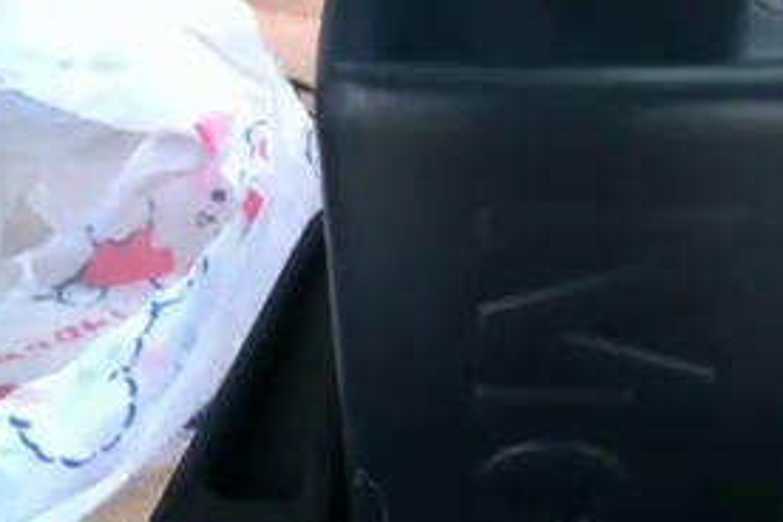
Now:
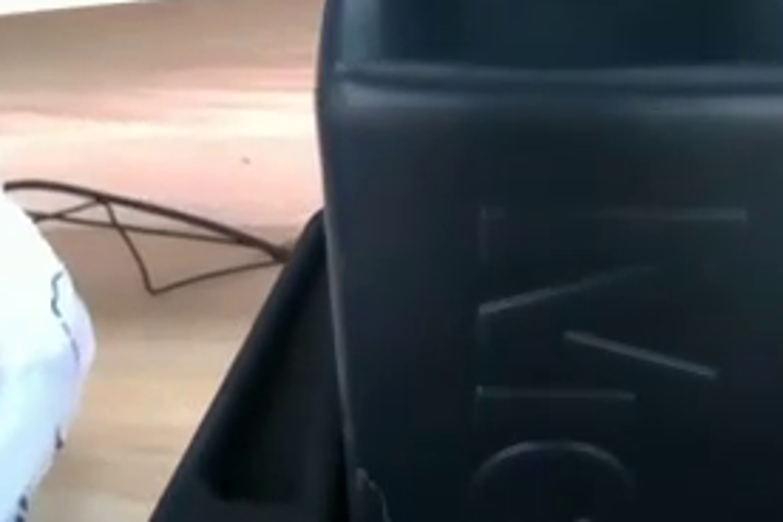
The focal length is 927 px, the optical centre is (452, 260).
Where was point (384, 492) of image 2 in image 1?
on the gripper
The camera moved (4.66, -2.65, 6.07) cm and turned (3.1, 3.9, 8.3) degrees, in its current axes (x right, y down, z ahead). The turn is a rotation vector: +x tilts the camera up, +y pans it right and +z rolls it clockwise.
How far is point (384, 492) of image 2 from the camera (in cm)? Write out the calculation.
In image 1: it moves with the camera, so can't triangulate
Depth ≈ 7.2 cm
